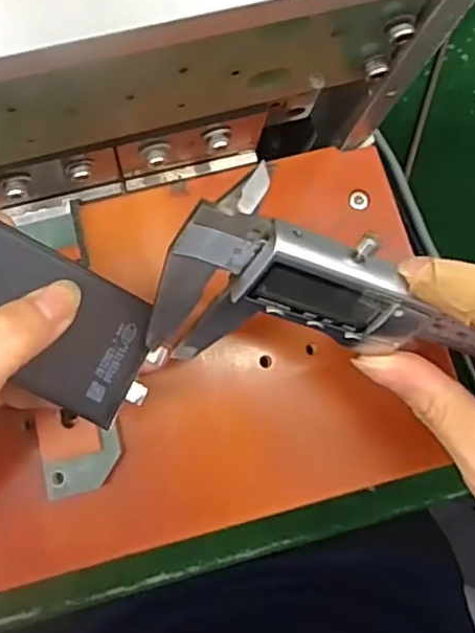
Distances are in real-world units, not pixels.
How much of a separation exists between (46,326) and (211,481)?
108 mm

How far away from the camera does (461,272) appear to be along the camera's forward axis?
0.641ft

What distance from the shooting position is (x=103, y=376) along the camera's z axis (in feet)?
0.739

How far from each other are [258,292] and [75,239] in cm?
10.2

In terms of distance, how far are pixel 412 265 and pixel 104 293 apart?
102mm

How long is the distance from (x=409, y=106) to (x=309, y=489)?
25.7 centimetres

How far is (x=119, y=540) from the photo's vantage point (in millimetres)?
265

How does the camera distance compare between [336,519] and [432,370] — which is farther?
[336,519]

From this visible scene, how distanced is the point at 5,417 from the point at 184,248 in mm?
122

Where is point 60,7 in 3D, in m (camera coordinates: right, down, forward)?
(-0.043, -0.075, 0.146)

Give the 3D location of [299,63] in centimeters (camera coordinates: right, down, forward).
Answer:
(2.0, -8.2, 20.2)

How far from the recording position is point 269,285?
194 mm

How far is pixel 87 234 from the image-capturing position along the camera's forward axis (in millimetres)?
270

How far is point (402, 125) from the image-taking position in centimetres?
41.1

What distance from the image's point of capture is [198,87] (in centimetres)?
19.8

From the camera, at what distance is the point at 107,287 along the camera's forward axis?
223 mm

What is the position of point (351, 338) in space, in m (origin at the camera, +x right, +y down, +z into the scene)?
(0.036, 0.006, 0.216)

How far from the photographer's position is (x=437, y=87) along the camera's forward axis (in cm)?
41.5

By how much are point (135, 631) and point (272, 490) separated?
0.247 meters
